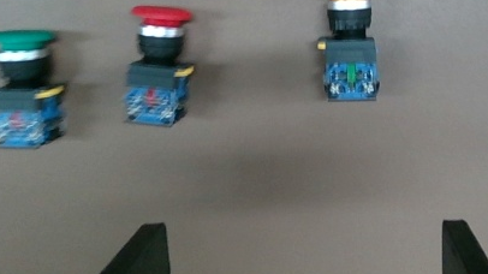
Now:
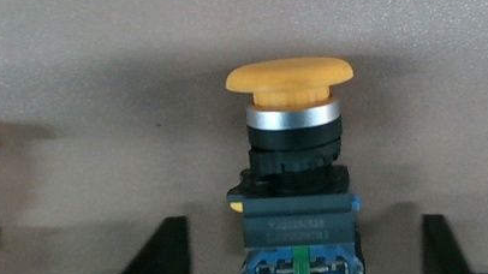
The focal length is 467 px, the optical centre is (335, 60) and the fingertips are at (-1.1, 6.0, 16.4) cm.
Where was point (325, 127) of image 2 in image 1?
[364, 10]
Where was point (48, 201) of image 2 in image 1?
[219, 50]
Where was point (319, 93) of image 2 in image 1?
out of view
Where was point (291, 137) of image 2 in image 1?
[348, 13]
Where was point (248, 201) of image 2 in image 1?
[328, 42]
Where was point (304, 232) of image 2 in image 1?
[354, 57]
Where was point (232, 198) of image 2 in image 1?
[320, 41]
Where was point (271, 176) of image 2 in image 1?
[339, 31]
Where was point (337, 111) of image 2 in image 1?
[369, 3]
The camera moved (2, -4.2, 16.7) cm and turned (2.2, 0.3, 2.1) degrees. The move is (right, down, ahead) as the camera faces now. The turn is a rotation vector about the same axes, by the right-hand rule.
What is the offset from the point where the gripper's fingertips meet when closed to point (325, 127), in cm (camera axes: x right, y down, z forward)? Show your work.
Match in image 1: (364, 10)
Lens distortion: small
With the camera's turn undone = (364, 10) rotated by (-2.2, -0.3, -2.1) degrees = (360, 27)
Disparity in y = 27 − 127 = -100 px
Pixels from centre = 27 − 60 = -33 px
Depth = (focal length × move down − pixels from centre × move ahead) / disparity = (467 × (-4.2) − (-33) × 16.7) / (-100) = (-1961.4 − (-551.1)) / (-100) = -1410.3 / (-100) = 14.1 cm
Right of the camera = (x − centre x) × depth / focal length = (325 − 335) × 14.1 / 467 = -0.3 cm
Down from the camera = (y − centre y) × depth / focal length = (127 − 60) × 14.1 / 467 = 2.0 cm
From the fingertips = (right, down, depth) − fingertips = (-0.3, 2.0, 14.1) − (-1.1, 6.0, 16.4) = (0.8, -4.0, -2.3) cm
Between the fingers? no
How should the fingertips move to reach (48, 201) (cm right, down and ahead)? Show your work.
Match in image 1: (219, 50)
Lens distortion: small
With the camera's turn undone = (219, 50) rotated by (-2.2, -0.3, -2.1) degrees = (216, 72)
Disparity in x = 216 − 48 = 168 px
Pixels from centre = 216 − 335 = -119 px
Depth = (focal length × move right − pixels from centre × move ahead) / disparity = (467 × 2 − (-119) × 16.7) / 168 = (934 − (-1987.3)) / 168 = 2921.3 / 168 = 17.4 cm
Right of the camera = (x − centre x) × depth / focal length = (48 − 335) × 17.4 / 467 = -10.7 cm
Down from the camera = (y − centre y) × depth / focal length = (201 − 60) × 17.4 / 467 = 5.3 cm
From the fingertips = (right, down, depth) − fingertips = (-10.7, 5.3, 17.4) − (-1.1, 6.0, 16.4) = (-9.6, -0.7, 1.0) cm
Between the fingers? no
